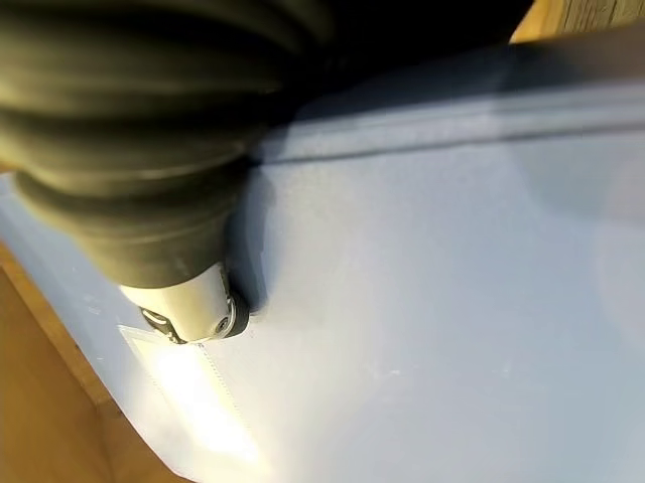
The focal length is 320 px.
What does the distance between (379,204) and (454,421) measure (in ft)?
0.23

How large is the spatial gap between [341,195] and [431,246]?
22mm

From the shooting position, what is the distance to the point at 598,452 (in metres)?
0.08

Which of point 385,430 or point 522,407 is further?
point 385,430

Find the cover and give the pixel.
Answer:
(423,292)

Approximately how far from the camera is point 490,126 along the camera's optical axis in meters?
0.05

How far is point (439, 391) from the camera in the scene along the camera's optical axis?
8.6 cm

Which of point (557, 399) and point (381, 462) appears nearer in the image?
point (557, 399)

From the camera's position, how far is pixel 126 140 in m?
0.05

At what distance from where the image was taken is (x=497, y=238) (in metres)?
0.06

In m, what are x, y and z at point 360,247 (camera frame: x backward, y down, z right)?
(-0.073, -0.002, 0.012)

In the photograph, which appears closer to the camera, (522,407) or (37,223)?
(522,407)

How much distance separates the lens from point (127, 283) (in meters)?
0.07

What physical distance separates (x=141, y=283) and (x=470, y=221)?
0.07 meters

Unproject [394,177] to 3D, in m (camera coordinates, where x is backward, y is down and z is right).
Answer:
(-0.063, -0.016, 0.017)

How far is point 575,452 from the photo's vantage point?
83 millimetres

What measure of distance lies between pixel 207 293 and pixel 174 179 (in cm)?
3.3

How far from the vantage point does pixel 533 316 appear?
6.5cm
